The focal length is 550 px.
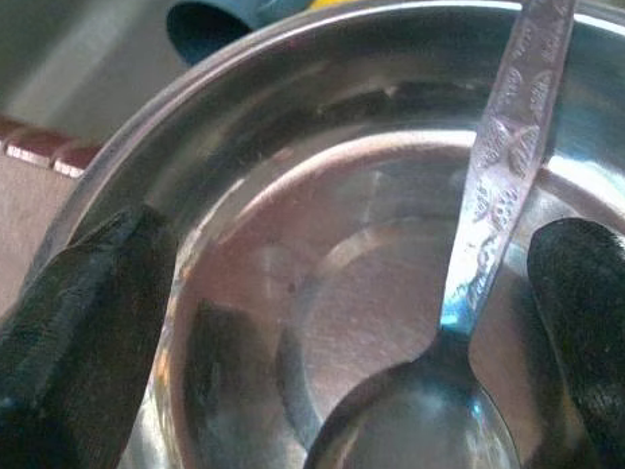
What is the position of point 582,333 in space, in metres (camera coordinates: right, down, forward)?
(0.043, 0.016, 0.087)

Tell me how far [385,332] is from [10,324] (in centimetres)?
8.1

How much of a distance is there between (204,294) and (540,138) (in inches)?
3.33

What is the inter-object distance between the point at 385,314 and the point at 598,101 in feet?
0.231

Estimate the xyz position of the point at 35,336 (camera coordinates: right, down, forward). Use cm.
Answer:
(-3.2, 1.2, 6.2)

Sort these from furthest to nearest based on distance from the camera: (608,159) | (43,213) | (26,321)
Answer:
(43,213) > (608,159) > (26,321)

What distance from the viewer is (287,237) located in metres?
0.141

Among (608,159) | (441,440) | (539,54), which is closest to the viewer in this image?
(441,440)

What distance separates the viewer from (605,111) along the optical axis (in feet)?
0.413

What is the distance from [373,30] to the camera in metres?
0.130

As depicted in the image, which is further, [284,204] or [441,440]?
[284,204]

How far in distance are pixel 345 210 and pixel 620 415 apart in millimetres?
80

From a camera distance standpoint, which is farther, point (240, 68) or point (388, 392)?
point (240, 68)

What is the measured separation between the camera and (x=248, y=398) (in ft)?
0.406

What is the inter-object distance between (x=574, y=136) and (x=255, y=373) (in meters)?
0.096

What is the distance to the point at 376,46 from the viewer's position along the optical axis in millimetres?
133

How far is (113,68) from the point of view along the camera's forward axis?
1.308ft

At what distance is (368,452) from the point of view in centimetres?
8.8

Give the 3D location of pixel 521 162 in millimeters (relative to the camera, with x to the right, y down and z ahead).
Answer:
(41, -14, 105)

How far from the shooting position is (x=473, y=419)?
0.087 m

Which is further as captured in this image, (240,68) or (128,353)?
(240,68)

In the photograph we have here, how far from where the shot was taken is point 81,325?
0.212 feet

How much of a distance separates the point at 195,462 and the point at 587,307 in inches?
3.25
